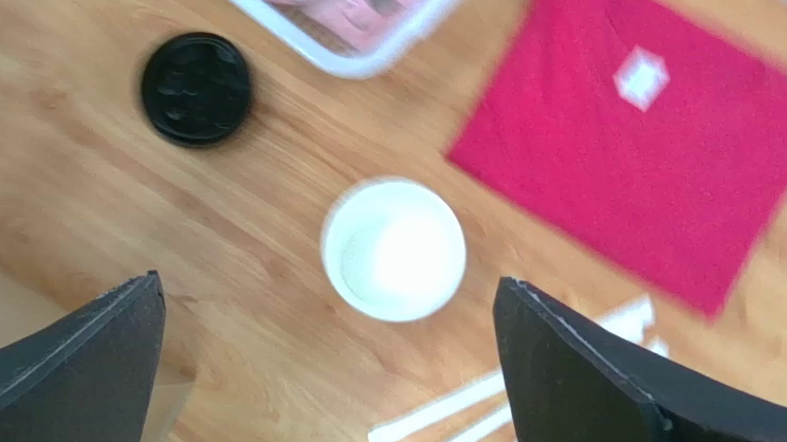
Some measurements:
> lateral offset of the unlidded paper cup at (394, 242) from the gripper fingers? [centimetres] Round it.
right 4
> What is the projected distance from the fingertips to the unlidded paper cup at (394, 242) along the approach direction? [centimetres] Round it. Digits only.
18
